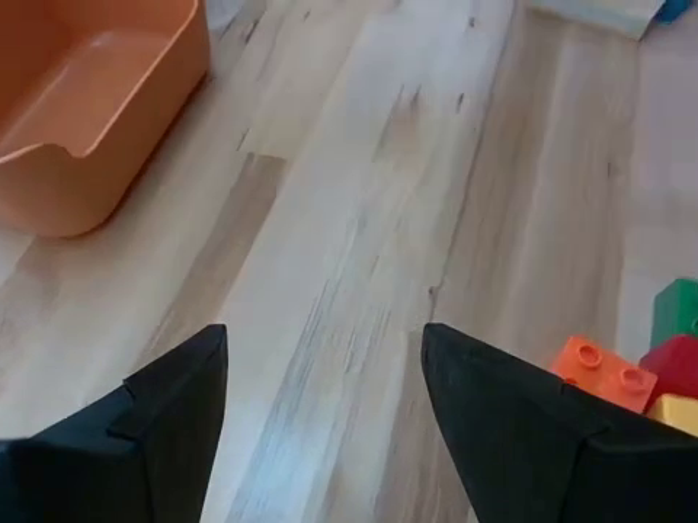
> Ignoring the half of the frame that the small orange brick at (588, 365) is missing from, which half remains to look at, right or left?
right
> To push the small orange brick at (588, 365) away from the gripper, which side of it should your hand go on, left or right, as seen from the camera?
left
